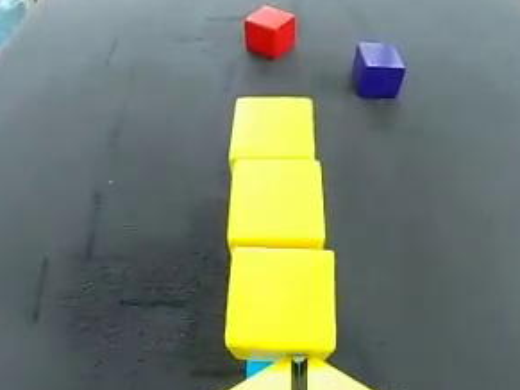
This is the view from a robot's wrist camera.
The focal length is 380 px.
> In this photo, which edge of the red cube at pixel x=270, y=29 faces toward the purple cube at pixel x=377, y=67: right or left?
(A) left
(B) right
(B) right
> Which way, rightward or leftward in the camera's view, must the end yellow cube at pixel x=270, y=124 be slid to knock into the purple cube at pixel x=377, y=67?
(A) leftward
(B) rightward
(B) rightward
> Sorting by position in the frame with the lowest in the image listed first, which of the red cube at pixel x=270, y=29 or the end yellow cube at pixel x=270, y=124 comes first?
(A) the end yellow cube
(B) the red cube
(A) the end yellow cube
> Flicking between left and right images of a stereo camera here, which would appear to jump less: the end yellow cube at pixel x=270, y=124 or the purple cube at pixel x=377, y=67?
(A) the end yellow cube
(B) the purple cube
(B) the purple cube
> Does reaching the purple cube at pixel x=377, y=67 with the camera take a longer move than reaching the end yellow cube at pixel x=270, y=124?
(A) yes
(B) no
(A) yes
